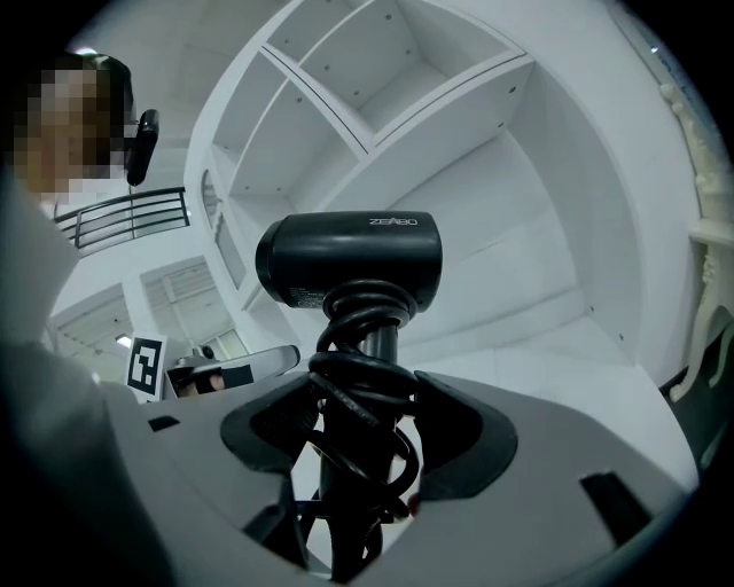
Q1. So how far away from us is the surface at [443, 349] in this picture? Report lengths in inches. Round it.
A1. 20 in

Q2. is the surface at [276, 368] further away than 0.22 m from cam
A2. No

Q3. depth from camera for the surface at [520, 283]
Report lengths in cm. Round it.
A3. 36 cm

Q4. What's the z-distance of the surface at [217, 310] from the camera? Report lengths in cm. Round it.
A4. 329 cm

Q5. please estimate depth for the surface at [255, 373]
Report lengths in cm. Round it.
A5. 14 cm

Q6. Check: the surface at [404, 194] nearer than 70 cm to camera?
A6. Yes

